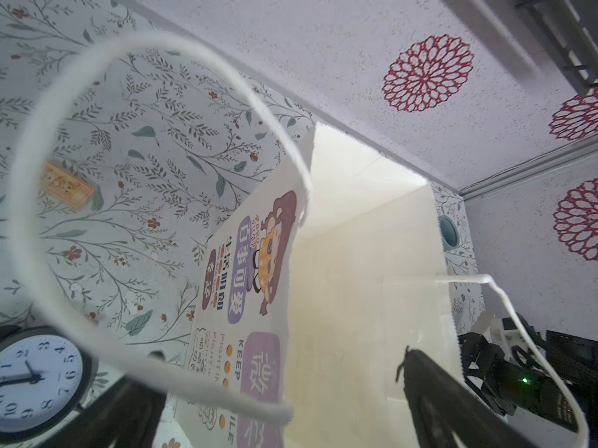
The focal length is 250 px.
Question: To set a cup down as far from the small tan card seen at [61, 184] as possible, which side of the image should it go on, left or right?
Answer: Right.

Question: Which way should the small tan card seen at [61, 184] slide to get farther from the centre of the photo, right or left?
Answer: Left.

